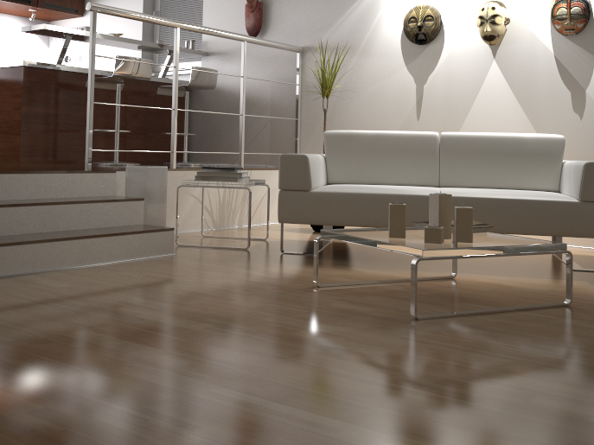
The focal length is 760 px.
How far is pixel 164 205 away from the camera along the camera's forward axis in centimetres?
475

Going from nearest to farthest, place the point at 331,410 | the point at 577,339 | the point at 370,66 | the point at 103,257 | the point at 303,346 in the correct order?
the point at 331,410
the point at 303,346
the point at 577,339
the point at 103,257
the point at 370,66

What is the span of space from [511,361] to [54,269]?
2.17m

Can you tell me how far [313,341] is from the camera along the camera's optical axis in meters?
2.45

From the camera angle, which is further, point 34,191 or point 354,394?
point 34,191

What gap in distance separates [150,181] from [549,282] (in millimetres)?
2325

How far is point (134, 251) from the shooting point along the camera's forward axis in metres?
4.00

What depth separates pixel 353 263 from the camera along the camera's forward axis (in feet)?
13.7

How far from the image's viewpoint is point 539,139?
15.3 feet

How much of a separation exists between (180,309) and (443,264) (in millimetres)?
1859

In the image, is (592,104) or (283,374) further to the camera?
(592,104)

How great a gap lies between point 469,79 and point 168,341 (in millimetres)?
3886

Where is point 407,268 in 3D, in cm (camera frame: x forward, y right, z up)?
(406, 57, -23)

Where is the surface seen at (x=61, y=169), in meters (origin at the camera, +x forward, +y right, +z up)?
(4.35, -1.37, 0.30)

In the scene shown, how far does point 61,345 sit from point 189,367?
44 centimetres

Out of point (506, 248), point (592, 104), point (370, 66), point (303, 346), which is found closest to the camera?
point (303, 346)

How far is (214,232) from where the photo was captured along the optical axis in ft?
18.0

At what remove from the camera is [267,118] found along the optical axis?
21.9 feet

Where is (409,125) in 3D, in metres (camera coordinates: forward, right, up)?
(5.89, 0.87, 0.75)

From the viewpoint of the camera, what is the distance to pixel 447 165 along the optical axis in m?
4.72

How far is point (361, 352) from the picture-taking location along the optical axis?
2.34 metres

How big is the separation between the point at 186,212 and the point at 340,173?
48.0 inches
